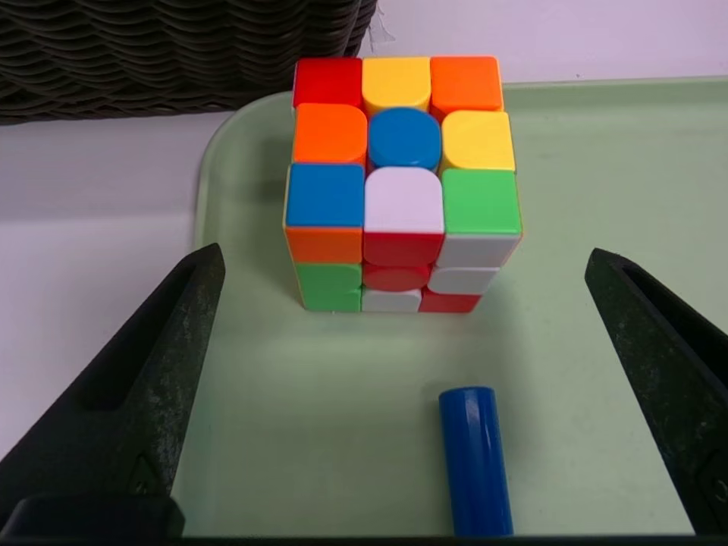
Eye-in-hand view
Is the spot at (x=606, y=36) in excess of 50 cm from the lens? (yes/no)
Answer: no
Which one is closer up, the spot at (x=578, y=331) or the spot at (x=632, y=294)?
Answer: the spot at (x=632, y=294)
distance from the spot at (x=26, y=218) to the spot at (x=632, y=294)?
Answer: 19.8 cm
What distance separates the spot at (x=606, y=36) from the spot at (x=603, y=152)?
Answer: 7.5 cm
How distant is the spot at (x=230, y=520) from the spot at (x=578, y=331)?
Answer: 12.2 cm
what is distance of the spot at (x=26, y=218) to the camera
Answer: 18.0 cm
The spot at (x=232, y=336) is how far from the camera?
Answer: 15.8 cm
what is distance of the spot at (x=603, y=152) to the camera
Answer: 19.2 cm
